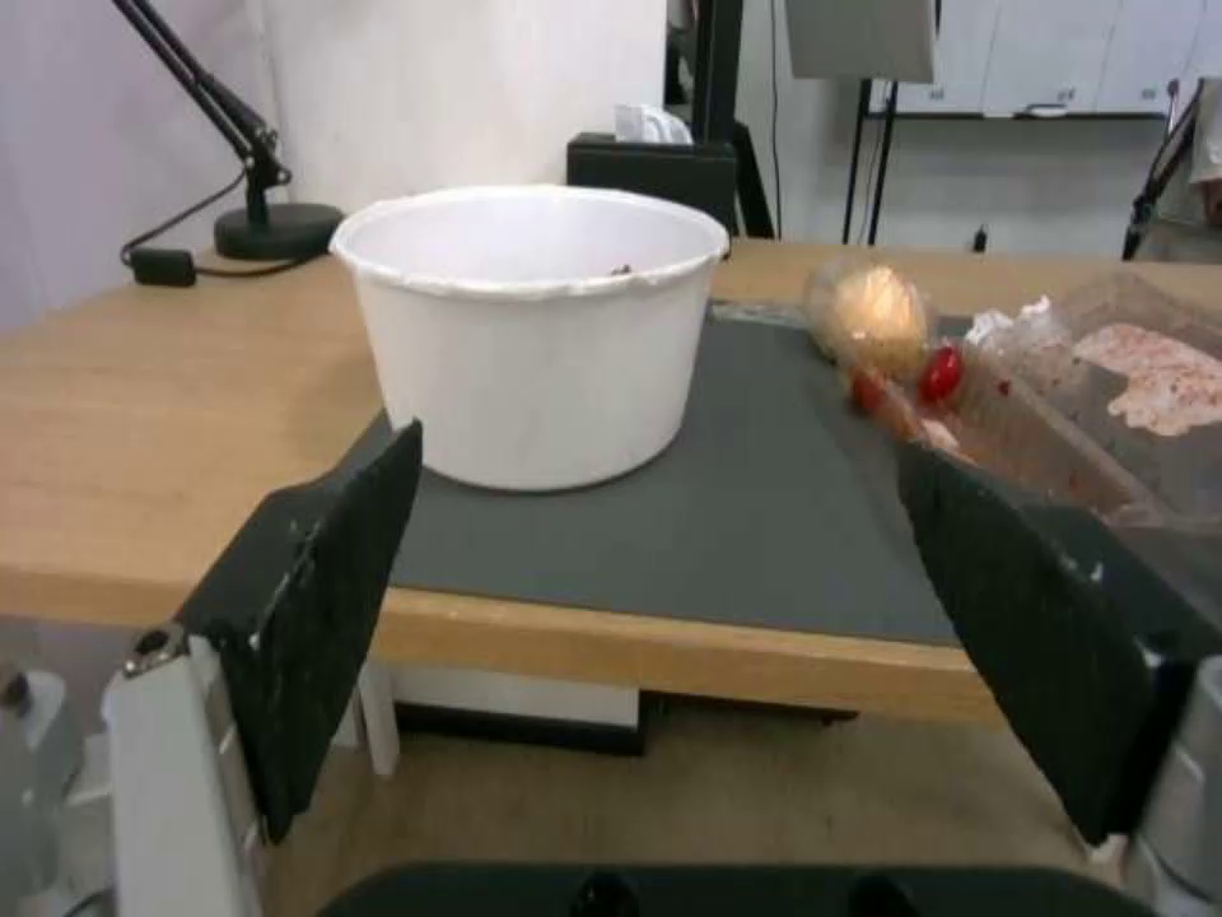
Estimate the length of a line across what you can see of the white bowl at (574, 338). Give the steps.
Actual size ≈ 18.7 cm
Edge pixels: (369, 338), (698, 338)
Size in the image = 698 - 369 = 329 px
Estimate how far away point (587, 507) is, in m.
0.352
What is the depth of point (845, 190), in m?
2.902
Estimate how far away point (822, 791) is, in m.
1.189
